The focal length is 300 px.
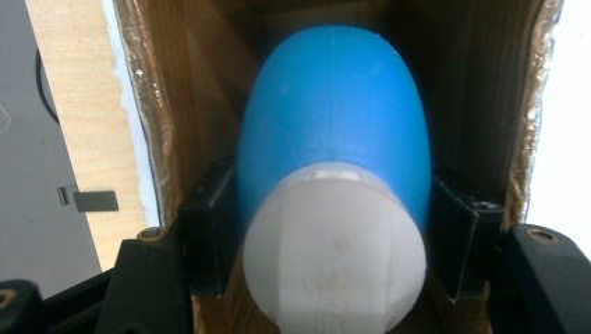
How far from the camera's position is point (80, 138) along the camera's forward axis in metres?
0.287

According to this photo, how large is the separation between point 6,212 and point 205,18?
4.660 feet

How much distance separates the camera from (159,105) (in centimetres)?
8.1

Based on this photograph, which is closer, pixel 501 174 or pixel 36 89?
pixel 501 174

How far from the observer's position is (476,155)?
3.16 inches

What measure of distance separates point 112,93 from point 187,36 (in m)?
0.215

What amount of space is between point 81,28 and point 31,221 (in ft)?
3.880

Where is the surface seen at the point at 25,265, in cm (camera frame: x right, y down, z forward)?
(-103.3, 37.5, 115.0)

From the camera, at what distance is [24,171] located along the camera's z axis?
103.5 cm

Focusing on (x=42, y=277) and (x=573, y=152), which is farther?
(x=42, y=277)

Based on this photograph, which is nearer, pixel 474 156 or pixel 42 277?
pixel 474 156

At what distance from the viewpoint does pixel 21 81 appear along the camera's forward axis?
3.116 feet

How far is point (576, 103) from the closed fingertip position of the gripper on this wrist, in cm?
22.2

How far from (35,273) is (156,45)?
1.513 meters

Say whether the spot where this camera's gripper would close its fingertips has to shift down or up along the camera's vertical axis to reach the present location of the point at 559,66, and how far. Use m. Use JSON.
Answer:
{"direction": "up", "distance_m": 0.078}

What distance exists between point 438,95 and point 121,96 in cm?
25.0

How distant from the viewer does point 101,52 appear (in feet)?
0.854

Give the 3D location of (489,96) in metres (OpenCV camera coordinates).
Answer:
(0.056, -0.021, 0.087)

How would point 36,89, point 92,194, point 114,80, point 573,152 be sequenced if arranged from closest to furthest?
point 573,152 < point 114,80 < point 92,194 < point 36,89

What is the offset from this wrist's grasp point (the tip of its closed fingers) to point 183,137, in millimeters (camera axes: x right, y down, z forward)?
(-44, -17, -20)

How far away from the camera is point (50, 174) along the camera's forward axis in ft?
3.373

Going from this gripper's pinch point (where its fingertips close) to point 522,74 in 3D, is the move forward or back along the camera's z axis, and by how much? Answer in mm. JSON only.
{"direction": "back", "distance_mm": 41}

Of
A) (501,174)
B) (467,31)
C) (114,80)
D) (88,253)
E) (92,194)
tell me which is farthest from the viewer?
(88,253)

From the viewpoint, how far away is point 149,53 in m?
0.078

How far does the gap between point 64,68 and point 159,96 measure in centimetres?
26.3

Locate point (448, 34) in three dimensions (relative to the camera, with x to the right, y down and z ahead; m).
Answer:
(0.059, -0.052, 0.117)

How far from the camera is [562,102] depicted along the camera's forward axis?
0.215m
